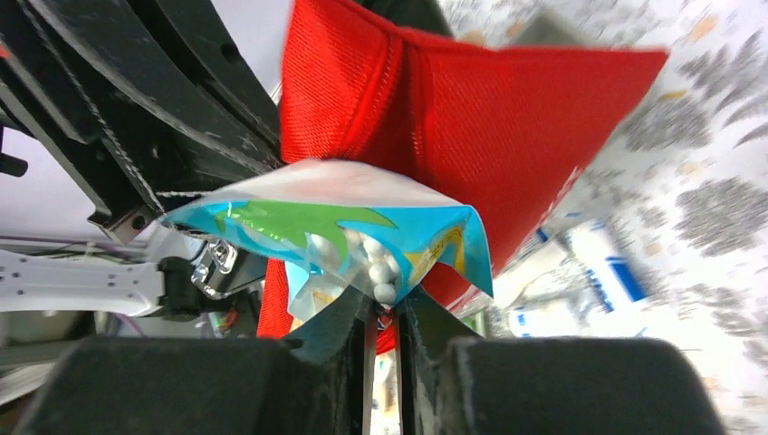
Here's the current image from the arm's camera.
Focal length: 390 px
> In this image, how far are the gripper's fingertips from the soft red pouch?
(A) 13.5 cm
(B) 3.7 cm
(C) 7.1 cm
(D) 1.9 cm
C
> Under 2.3 cm from my fingertips to the glossy packet at column 359, row 227?
(A) No
(B) Yes
A
